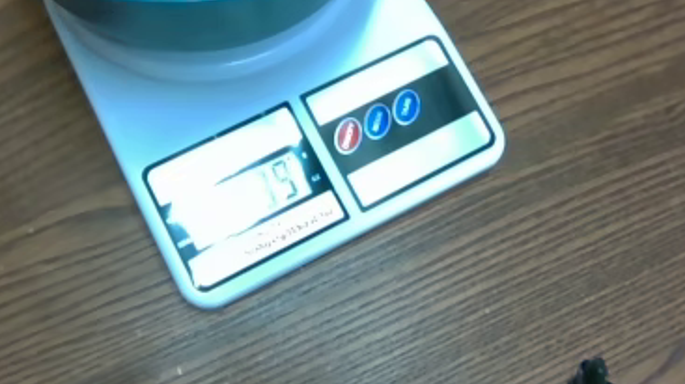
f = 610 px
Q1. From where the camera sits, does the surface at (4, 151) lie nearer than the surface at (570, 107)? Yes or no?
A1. Yes

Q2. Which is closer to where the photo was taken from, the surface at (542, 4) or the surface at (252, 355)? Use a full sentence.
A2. Of the two, the surface at (542, 4) and the surface at (252, 355), the one nearest the camera is the surface at (252, 355).

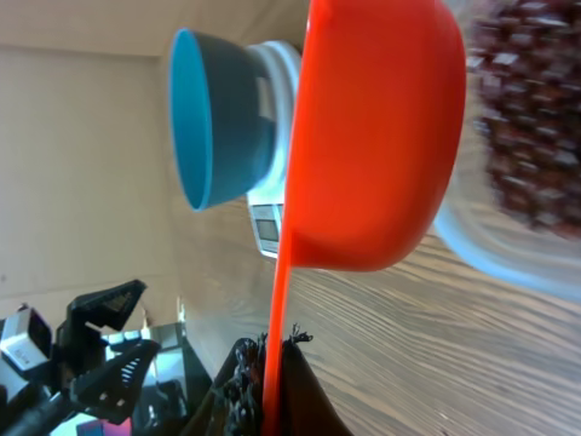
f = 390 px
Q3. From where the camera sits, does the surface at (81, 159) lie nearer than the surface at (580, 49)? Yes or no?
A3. No

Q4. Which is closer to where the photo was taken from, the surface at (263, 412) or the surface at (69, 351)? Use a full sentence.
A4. Of the two, the surface at (263, 412) and the surface at (69, 351), the one nearest the camera is the surface at (263, 412).

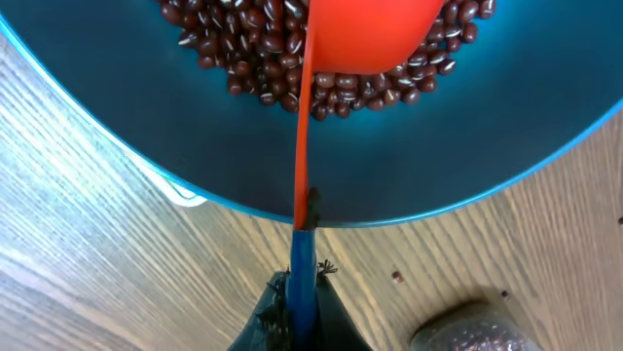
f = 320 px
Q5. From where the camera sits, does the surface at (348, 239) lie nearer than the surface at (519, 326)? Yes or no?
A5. Yes

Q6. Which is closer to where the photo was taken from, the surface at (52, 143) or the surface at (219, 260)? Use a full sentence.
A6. Of the two, the surface at (52, 143) and the surface at (219, 260), the one nearest the camera is the surface at (52, 143).

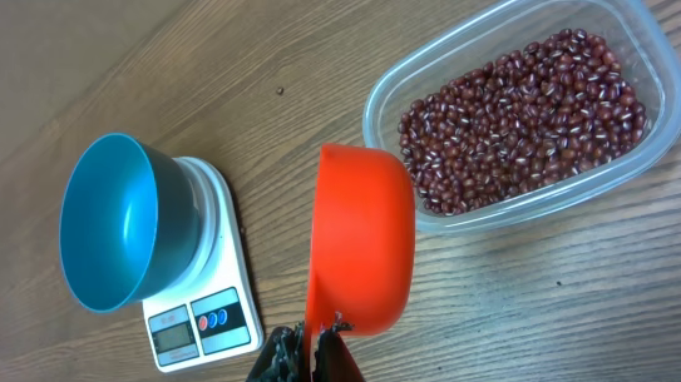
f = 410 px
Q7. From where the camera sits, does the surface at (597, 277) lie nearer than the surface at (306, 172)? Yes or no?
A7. Yes

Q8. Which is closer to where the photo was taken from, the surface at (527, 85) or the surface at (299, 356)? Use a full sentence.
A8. Of the two, the surface at (527, 85) and the surface at (299, 356), the one nearest the camera is the surface at (299, 356).

